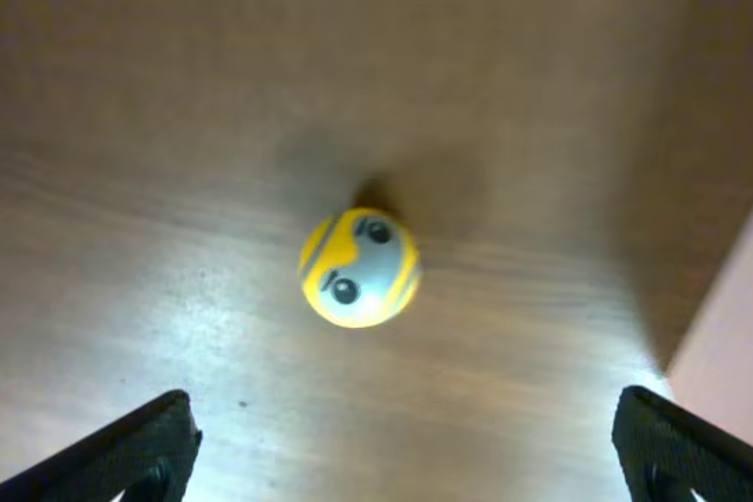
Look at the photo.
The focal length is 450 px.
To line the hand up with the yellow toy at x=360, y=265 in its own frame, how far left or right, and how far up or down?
0.022 metres left, then 0.027 metres down
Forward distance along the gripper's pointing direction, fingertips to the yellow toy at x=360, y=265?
0.117 metres
